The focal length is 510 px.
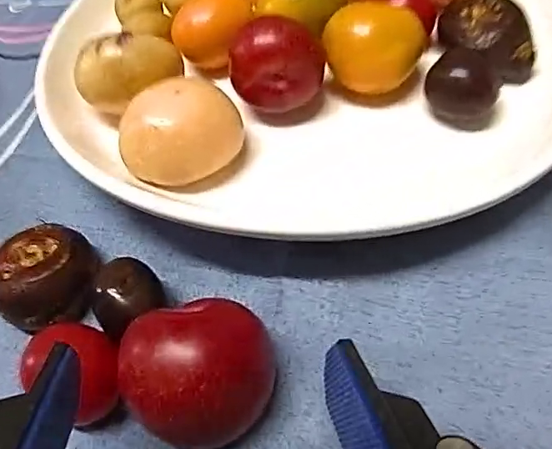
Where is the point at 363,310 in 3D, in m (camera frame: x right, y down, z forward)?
(0.027, 0.026, 0.156)

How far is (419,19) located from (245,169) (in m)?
0.094

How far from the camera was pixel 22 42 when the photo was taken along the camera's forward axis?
11.69 inches

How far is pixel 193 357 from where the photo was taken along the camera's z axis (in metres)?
0.118

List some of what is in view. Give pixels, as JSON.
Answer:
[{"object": "white plate", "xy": [379, 211]}]

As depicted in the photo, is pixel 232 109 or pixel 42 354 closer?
pixel 42 354

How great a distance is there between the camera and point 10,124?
0.244 metres

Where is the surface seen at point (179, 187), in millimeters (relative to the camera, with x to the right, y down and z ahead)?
(-35, -14, 184)

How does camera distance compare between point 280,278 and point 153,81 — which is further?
point 153,81

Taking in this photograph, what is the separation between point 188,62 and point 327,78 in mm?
66

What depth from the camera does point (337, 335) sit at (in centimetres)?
15.3

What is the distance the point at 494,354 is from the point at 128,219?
0.458ft

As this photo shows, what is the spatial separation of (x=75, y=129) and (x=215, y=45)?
7.0 cm

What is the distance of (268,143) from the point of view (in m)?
0.200

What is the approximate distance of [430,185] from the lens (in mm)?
175

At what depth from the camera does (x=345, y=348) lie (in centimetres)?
11.5

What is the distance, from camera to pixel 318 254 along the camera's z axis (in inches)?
6.65

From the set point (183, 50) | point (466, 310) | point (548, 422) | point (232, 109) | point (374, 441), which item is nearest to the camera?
point (374, 441)
